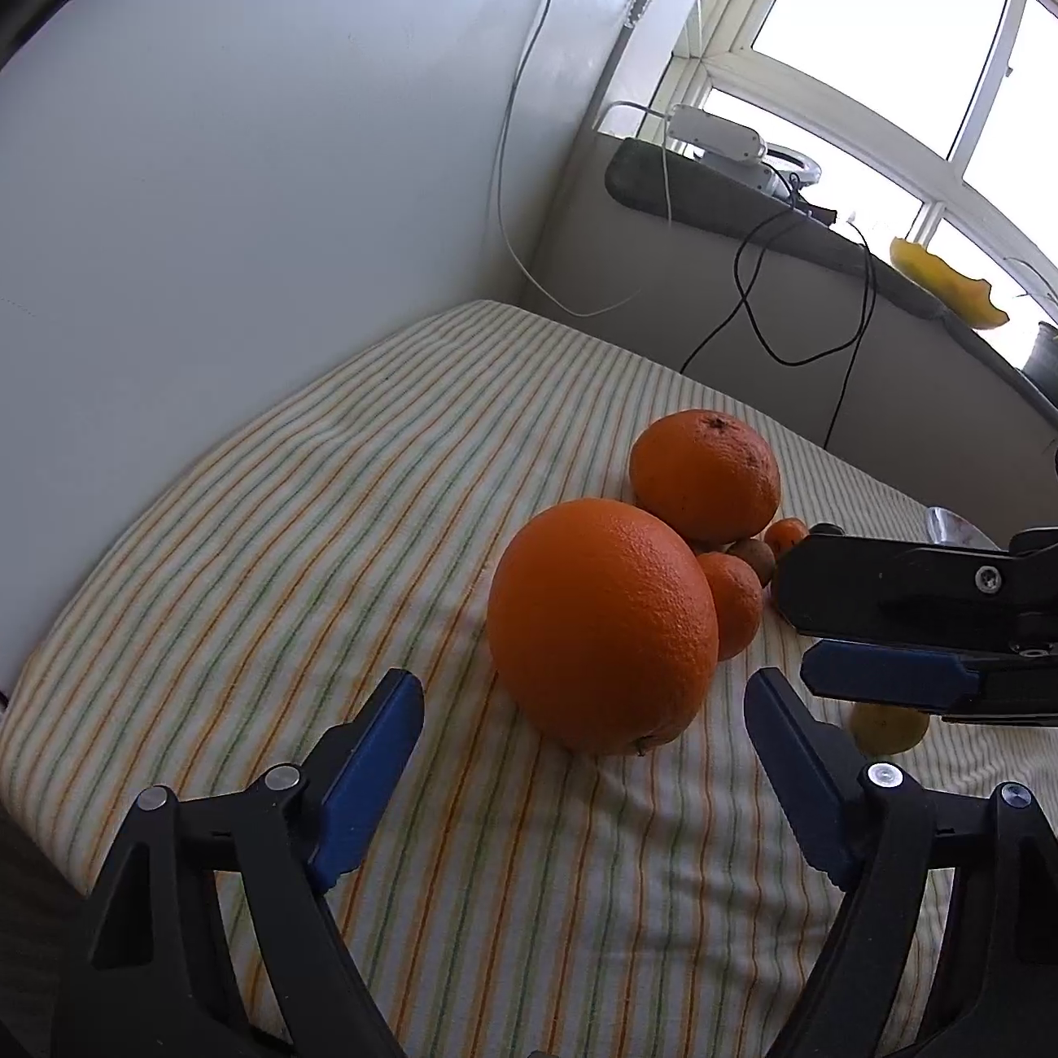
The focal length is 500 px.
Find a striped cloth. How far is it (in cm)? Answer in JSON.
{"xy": [544, 898], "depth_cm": 10.3}
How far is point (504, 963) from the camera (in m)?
0.088
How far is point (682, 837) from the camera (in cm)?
12.7
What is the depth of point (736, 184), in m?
0.429
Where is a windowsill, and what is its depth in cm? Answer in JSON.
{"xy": [710, 200], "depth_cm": 44.1}
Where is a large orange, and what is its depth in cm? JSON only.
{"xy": [602, 626], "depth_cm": 11.2}
